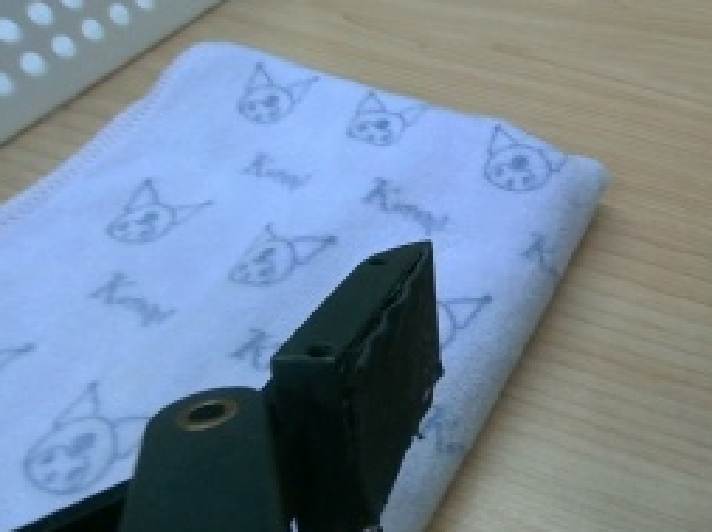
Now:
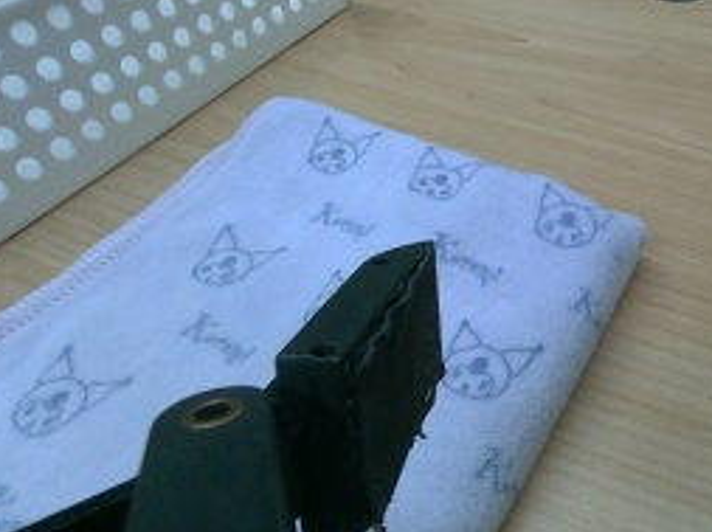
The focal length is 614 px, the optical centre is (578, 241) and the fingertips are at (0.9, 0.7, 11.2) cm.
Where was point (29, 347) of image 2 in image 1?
out of view
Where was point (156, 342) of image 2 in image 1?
[62, 305]
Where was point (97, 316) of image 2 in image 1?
out of view
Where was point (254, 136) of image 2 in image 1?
[178, 84]
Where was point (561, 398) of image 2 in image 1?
[513, 352]
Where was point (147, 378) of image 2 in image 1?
[51, 345]
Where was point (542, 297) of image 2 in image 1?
[491, 244]
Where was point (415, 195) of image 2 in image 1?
[354, 142]
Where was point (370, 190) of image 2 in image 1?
[306, 138]
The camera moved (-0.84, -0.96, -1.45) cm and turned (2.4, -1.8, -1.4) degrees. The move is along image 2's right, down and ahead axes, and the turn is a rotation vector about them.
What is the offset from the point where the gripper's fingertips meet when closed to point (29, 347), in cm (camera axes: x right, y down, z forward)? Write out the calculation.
Same point in image 1: out of view, so can't triangulate
Depth ~ 18.5 cm
Right of the camera ~ -16.7 cm
Down from the camera ~ 3.2 cm
Offset = (right, down, depth) - fingertips = (-16.7, 3.2, 18.5) - (0.9, 0.7, 11.2) = (-17.6, 2.5, 7.3) cm
Between the fingers? no
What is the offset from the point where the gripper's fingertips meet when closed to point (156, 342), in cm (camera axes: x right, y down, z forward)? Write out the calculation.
Same point in image 1: (62, 305)
Lens distortion: small
Without the rotation = (62, 305) rotated by (-2.4, 1.8, 1.4) degrees = (90, 317)
Shift in x = 90 - 156 = -66 px
Pixels from centre = 90 - 578 = -488 px
Depth = (focal length * move right - pixels from centre * move ahead) / shift = (614 * (-0.84) - (-488) * (-1.45)) / (-66) = (-515.76 - 707.6) / (-66) = -1223.36 / (-66) = 18.5 cm
Right of the camera ~ -12.9 cm
Down from the camera ~ 3.1 cm
Offset = (right, down, depth) - fingertips = (-12.9, 3.1, 18.5) - (0.9, 0.7, 11.2) = (-13.8, 2.4, 7.3) cm
Between the fingers? no
